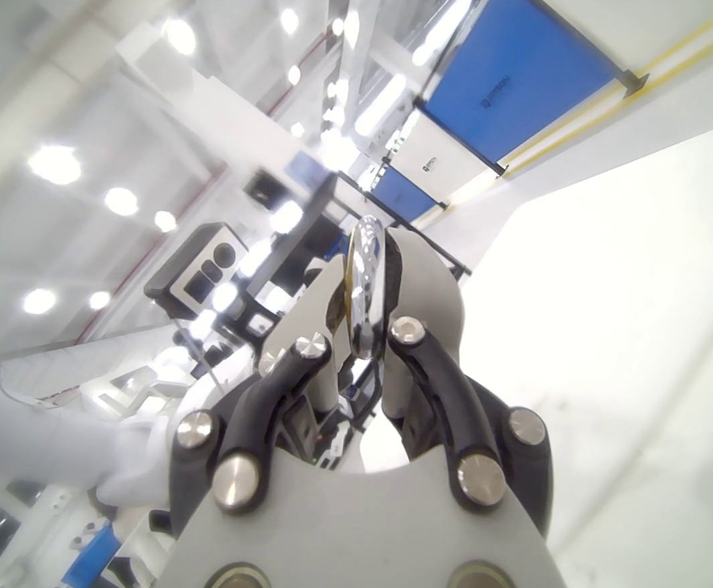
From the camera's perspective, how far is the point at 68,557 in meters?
3.784

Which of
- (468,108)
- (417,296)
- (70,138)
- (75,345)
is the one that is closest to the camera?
(417,296)

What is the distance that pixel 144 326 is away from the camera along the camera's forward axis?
5361mm

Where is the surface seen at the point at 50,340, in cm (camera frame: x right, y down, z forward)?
(-437.7, 68.0, 459.2)

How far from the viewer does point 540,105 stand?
2135mm

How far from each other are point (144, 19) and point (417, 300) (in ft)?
13.867

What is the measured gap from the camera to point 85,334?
191.60 inches

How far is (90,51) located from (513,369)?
14.024ft

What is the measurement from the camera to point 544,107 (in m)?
2.119

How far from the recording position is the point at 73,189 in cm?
350.5

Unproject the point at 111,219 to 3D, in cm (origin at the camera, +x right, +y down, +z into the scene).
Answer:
(-322.1, -95.8, 414.8)

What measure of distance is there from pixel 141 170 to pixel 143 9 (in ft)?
6.110

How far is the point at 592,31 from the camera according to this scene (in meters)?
1.535

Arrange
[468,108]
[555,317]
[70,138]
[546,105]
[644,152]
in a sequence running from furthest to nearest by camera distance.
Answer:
[70,138], [468,108], [546,105], [644,152], [555,317]

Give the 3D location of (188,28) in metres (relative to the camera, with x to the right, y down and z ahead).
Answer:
(-1.811, -2.816, 3.122)

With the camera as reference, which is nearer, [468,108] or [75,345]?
[468,108]

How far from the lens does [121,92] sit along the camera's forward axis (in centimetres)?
319.0

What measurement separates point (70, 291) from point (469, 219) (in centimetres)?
520.4

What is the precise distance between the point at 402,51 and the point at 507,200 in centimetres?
377.0

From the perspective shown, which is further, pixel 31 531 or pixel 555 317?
pixel 31 531

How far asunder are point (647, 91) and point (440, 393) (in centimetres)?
240.2

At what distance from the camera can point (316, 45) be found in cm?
458.7

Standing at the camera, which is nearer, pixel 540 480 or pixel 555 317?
pixel 540 480
